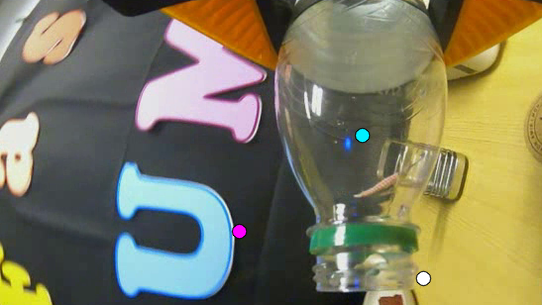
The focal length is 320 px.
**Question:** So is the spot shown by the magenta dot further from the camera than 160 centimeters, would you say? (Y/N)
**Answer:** N

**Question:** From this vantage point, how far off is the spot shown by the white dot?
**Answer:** 44.7 centimeters

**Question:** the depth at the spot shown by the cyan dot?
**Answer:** 8.8 centimeters

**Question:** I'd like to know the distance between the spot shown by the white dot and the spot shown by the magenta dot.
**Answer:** 39.1 centimeters

